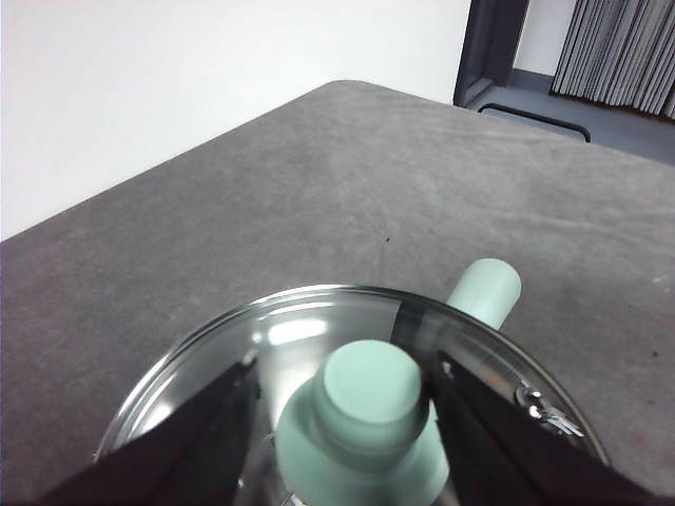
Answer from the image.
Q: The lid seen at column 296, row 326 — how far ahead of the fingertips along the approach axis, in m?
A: 0.080 meters
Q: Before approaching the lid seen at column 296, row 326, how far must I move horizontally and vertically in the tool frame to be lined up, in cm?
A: 2.2 centimeters left / 3.2 centimeters down
